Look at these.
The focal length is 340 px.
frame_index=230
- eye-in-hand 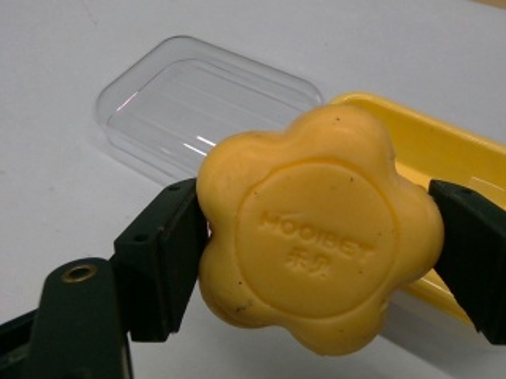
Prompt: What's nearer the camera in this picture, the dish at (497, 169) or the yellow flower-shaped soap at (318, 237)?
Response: yellow flower-shaped soap

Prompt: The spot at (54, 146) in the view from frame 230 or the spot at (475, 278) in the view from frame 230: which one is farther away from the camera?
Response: spot at (54, 146) in the view from frame 230

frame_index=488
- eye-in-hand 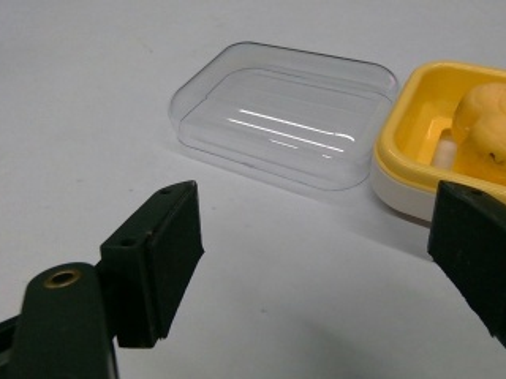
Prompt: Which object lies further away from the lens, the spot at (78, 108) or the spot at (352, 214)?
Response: spot at (78, 108)

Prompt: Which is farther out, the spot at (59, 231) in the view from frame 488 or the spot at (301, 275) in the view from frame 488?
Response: spot at (59, 231) in the view from frame 488

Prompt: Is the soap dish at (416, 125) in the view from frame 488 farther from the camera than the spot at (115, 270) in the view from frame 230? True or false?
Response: true

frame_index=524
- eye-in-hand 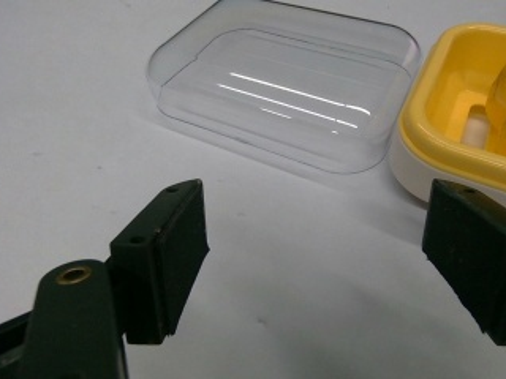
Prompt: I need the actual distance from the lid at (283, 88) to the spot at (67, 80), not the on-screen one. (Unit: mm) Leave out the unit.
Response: 131

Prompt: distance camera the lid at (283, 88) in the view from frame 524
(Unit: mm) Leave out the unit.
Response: 191

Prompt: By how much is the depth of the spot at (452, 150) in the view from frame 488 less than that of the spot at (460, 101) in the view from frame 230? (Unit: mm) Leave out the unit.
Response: 51

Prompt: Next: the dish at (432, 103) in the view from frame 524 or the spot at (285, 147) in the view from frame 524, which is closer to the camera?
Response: dish at (432, 103) in the view from frame 524

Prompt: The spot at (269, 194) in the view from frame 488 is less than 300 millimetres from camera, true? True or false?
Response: true

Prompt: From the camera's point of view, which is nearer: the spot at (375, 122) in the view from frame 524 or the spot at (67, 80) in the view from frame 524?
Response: spot at (375, 122) in the view from frame 524

